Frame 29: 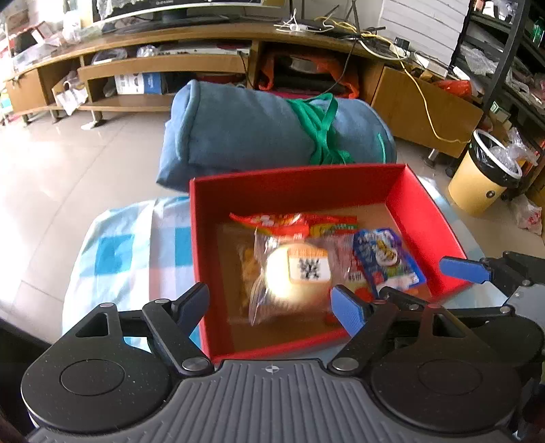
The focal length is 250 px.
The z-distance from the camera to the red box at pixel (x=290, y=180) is 0.289 m.
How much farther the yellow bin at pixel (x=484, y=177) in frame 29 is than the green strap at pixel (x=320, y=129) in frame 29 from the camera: 0.320 m.
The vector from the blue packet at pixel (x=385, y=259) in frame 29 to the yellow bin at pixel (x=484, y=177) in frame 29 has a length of 0.774 m.
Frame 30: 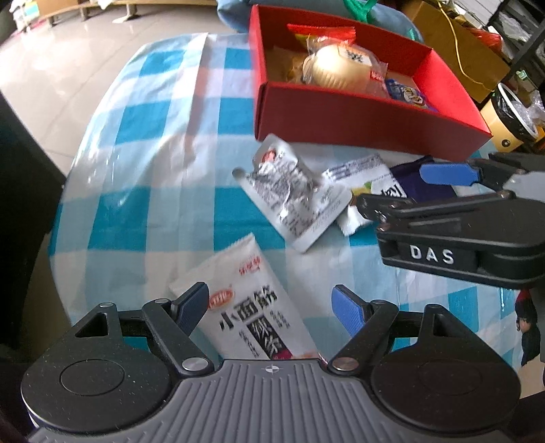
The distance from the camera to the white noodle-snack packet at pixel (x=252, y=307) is 0.171 m.
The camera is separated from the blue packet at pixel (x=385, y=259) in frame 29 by 0.268 m.
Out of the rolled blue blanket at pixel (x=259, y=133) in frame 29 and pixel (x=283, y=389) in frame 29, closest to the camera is pixel (x=283, y=389) in frame 29.
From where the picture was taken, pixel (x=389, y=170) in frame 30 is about 0.221 m away.
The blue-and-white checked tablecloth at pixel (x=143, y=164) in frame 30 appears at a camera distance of 0.206 m.
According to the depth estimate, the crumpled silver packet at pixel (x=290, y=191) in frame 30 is 0.198 m from the camera.
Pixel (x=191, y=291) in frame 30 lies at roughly 0.124 m from the camera.
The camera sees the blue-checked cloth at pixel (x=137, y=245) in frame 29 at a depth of 0.280 m.
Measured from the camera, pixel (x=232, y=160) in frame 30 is 0.218 m away.
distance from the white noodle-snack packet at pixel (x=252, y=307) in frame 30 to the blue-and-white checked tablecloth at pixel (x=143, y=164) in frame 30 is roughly 0.158 m
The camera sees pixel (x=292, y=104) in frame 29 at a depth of 0.394 m.
